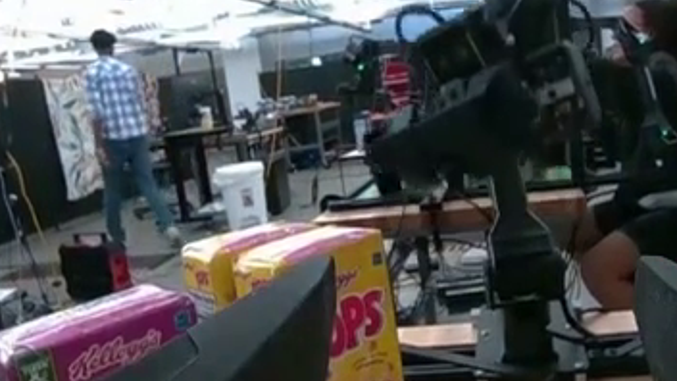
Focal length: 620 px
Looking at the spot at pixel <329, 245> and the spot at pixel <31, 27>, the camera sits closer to the spot at pixel <329, 245>.
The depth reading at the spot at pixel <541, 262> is sixty-six centimetres.
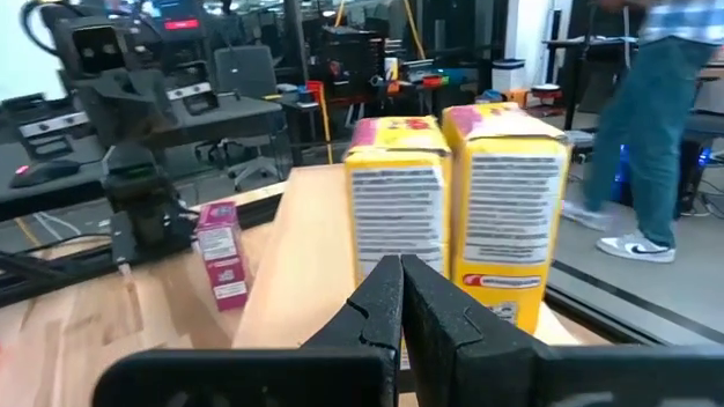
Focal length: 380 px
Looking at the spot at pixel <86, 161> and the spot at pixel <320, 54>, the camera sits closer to the spot at pixel <86, 161>.
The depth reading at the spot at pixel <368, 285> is eight centimetres.
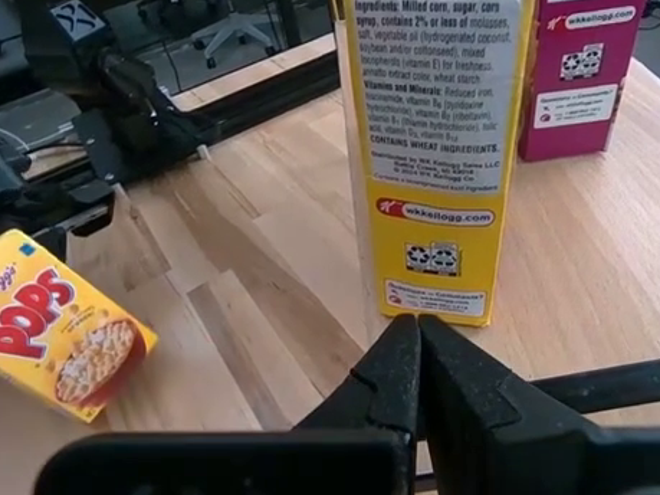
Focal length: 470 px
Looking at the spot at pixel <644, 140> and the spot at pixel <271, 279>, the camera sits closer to the spot at pixel <644, 140>.
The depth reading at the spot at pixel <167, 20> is three hundred twenty-nine centimetres.
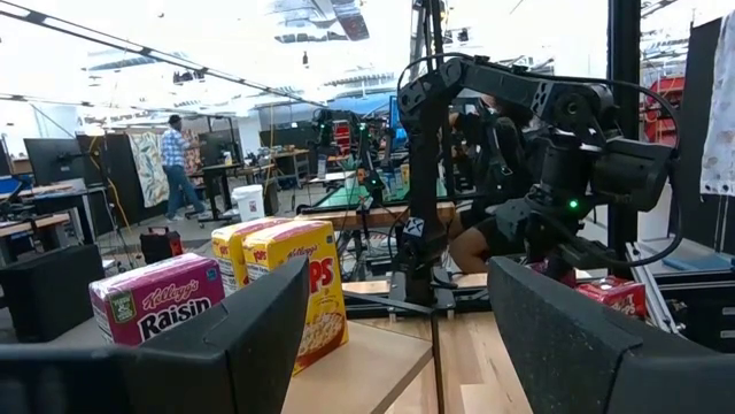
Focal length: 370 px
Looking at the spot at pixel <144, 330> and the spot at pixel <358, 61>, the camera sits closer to the spot at pixel <144, 330>.
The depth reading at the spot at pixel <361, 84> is five hundred three centimetres.
